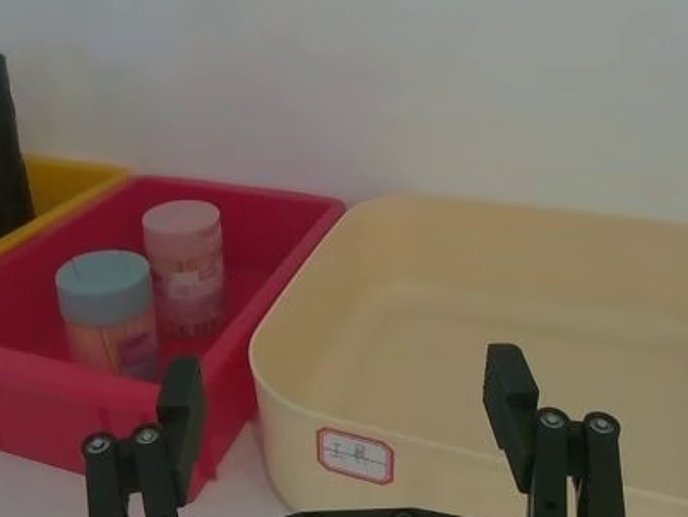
- How far is the surface at 673,355 beyond the surface at 228,439 as seen from the camera?
- 7.7 centimetres
- How far is the surface at 481,279 beyond the surface at 462,399 as seen from the camera?
- 8.1 centimetres
- Camera-to-surface at 481,230 range?
- 47.0 centimetres
- What is the depth value of the surface at 385,278?
- 49.0 centimetres
- At what distance from the camera does the surface at 598,300 appear?
- 46.6 centimetres
- What's the spatial distance between the surface at 481,279 and the surface at 228,439?
- 21.7 centimetres
